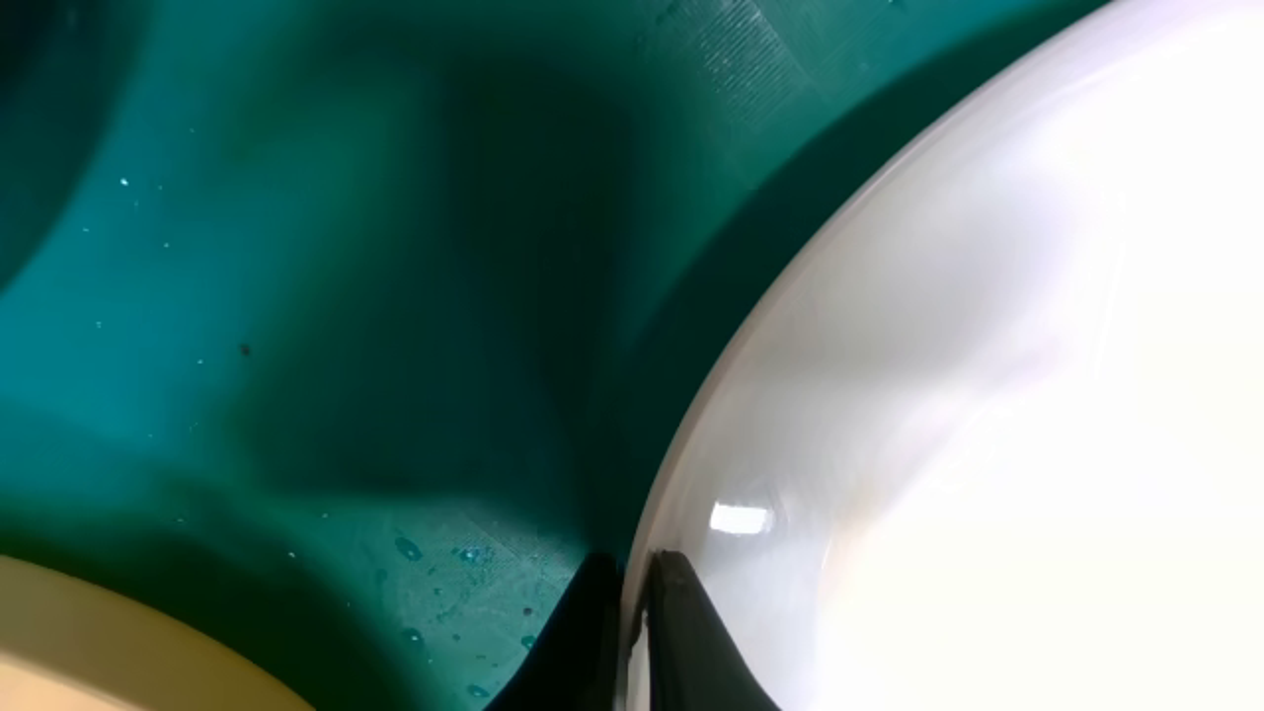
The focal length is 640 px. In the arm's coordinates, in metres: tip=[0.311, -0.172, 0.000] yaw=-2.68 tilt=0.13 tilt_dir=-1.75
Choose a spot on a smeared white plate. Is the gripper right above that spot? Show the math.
Smeared white plate: pixel (988, 397)
Spot straight below the gripper: (627, 569)
Error right in the image: about 0.052 m
Error up in the image: about 0.028 m
Image right, in the arm's axes = (cos(yaw), sin(yaw)) = (cos(-2.68), sin(-2.68)) = (-0.895, -0.445)
Image up, in the arm's axes = (-sin(yaw), cos(yaw)) = (0.445, -0.895)
Move = error right * image right + error up * image up = 0.052 * (-0.895, -0.445) + 0.028 * (0.445, -0.895) = (-0.034, -0.048) m
Target = tip + move = (0.311, -0.172) + (-0.034, -0.048) = (0.277, -0.220) m
Distance to move = sqrt((-0.034)^2 + (-0.048)^2) = 0.059 m
Lined up (within 0.02 m)? 0.059 >= 0.02, so no
